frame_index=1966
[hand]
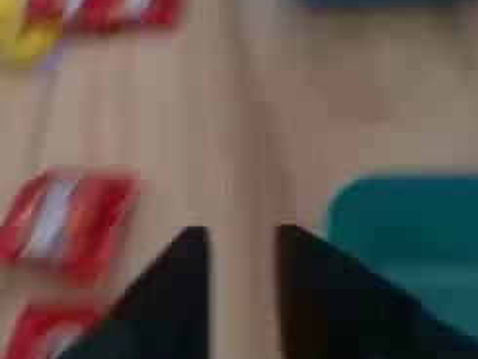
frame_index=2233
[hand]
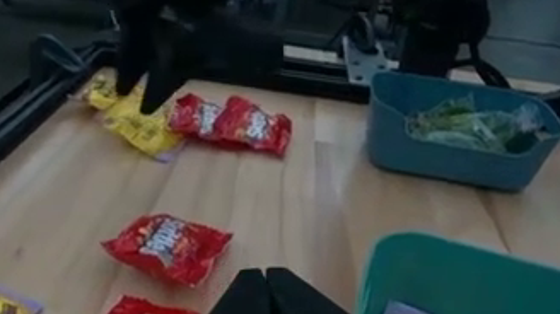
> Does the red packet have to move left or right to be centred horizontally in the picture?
Right
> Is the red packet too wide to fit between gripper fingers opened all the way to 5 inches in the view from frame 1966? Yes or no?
No
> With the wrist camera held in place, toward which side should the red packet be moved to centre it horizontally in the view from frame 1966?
Right
